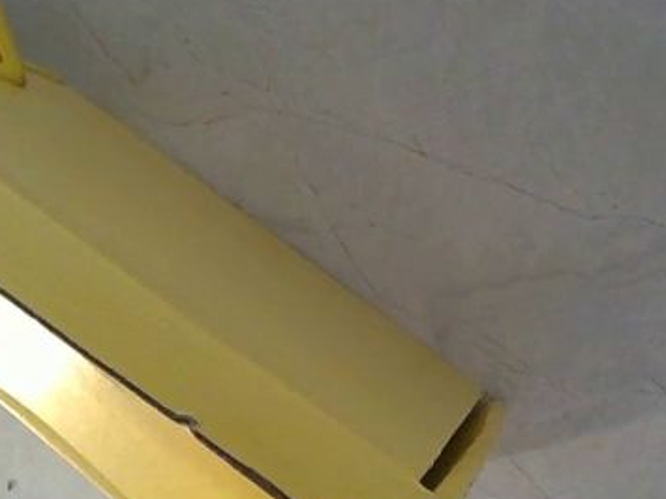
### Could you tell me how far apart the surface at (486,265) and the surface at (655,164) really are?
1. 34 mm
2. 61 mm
2

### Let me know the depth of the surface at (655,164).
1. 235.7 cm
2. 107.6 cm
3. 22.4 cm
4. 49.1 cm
3

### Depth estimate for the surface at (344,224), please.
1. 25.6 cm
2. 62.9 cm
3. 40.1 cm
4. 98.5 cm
1

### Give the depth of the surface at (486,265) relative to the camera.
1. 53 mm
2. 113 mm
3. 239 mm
3

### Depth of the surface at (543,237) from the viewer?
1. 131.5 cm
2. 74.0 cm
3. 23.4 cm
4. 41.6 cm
3

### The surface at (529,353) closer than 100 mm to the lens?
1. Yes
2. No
2

